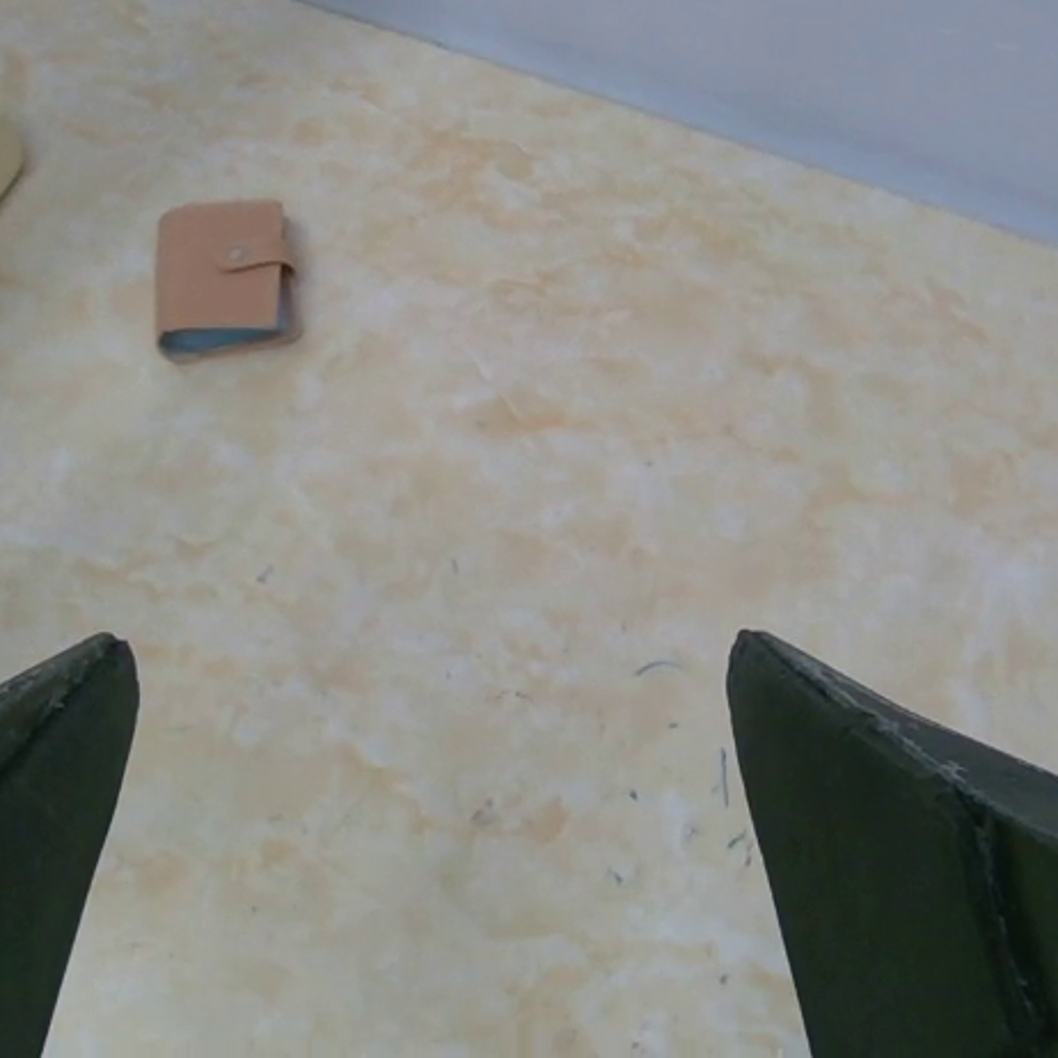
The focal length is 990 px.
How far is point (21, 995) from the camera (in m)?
0.108
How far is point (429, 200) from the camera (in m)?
0.602
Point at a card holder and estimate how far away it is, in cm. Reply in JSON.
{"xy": [225, 262], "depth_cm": 55.0}
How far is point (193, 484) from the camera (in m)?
0.504
